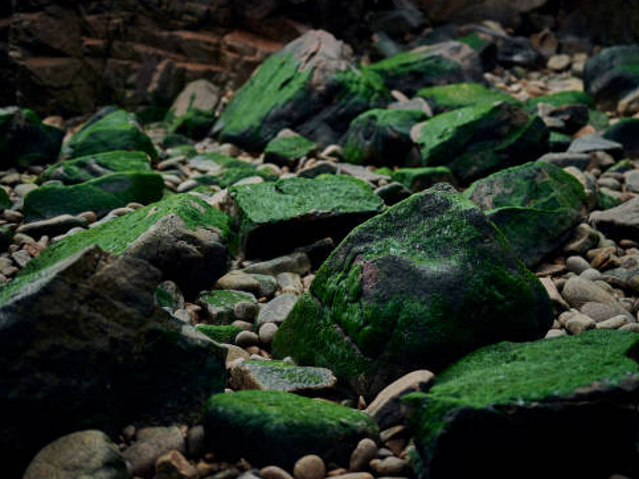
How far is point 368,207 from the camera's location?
429 cm

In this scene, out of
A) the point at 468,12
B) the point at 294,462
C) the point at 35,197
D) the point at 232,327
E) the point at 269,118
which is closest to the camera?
the point at 294,462

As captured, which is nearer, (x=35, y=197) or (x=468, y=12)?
(x=35, y=197)

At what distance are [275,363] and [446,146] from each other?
3546 millimetres

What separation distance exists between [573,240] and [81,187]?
12.7 ft

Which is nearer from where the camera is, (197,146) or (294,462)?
(294,462)

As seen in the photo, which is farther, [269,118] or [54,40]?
[54,40]

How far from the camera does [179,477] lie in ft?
7.08

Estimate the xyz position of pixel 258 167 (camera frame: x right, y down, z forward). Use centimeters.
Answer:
(-62, -73, 636)

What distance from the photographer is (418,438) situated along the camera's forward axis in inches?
81.1

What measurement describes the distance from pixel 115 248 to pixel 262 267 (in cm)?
95

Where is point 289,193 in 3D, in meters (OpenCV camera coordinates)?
(-0.22, -0.33, 4.51)

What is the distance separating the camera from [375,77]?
7936 mm

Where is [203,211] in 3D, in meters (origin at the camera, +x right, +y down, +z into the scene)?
(-0.79, -0.19, 4.24)

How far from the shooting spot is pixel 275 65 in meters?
8.25

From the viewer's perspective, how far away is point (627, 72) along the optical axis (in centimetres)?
773

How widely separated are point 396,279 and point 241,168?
3651mm

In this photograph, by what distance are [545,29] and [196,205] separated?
10017 millimetres

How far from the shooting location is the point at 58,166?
5989 mm

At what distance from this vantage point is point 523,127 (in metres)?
5.87

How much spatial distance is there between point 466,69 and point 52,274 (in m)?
7.66

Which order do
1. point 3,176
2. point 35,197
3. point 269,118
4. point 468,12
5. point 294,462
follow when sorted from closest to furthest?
point 294,462 → point 35,197 → point 3,176 → point 269,118 → point 468,12

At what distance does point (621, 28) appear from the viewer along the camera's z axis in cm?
1045
